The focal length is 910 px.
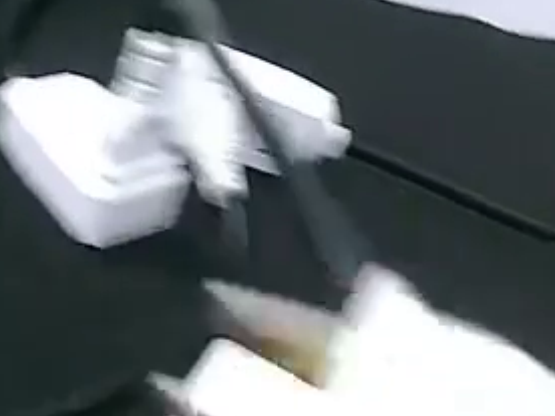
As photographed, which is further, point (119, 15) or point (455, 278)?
point (119, 15)

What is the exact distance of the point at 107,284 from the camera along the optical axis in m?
0.23

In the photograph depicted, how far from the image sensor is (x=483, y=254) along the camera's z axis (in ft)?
1.02

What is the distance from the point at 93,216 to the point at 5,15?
11.1 cm

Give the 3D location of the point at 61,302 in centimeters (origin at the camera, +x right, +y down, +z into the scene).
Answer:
(-5.3, 2.3, 22.0)

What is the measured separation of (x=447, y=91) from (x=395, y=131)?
56mm

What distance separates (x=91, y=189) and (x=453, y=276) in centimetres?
12.3

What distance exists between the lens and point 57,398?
0.20m

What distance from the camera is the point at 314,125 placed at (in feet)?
0.96

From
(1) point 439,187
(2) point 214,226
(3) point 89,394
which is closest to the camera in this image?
(3) point 89,394

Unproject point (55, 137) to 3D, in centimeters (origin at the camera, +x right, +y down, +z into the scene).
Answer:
(-5.9, -1.9, 23.9)

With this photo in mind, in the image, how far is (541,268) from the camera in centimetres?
31.6

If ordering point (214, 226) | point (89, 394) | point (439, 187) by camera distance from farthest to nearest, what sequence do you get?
point (439, 187)
point (214, 226)
point (89, 394)

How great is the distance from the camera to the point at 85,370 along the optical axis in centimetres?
20.7

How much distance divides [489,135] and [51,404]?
0.780 feet

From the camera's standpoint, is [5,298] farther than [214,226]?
No

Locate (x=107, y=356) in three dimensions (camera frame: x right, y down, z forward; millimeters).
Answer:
(-40, 35, 213)

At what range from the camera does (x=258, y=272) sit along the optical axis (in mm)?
258

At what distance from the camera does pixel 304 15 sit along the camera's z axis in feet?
1.31

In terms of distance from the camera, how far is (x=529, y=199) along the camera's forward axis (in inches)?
13.78

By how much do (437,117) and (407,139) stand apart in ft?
0.10

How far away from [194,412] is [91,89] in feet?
0.35

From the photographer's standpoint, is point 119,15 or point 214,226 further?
point 119,15
